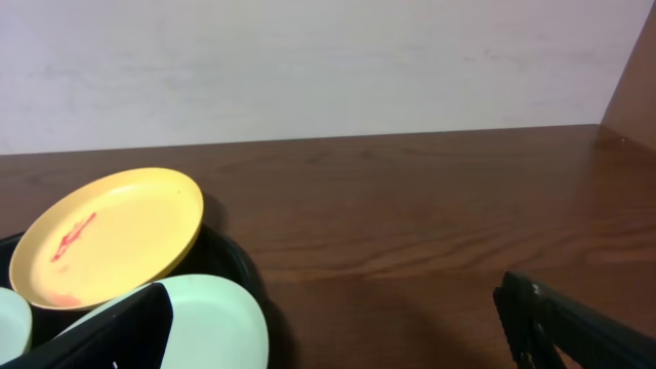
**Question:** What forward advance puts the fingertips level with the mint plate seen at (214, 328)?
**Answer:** Approx. 0.116 m.

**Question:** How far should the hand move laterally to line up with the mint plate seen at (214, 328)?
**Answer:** My estimate is 0.087 m left.

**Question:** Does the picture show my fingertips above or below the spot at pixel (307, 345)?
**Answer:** The fingertips appear above the spot at pixel (307, 345) in the picture.

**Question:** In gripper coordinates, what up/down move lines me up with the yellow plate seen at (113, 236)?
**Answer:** The up/down offset of the yellow plate seen at (113, 236) from the tool axis, in the gripper frame, is 0.130 m down.

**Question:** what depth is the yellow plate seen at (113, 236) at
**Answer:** I'd estimate 0.358 m.

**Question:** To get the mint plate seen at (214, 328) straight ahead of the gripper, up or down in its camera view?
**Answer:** It has to go down to point at the mint plate seen at (214, 328).

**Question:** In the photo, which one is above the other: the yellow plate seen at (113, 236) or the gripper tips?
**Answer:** The yellow plate seen at (113, 236) appears above the gripper tips in the photo.

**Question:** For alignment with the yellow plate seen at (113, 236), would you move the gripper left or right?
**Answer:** For the yellow plate seen at (113, 236), it's left.

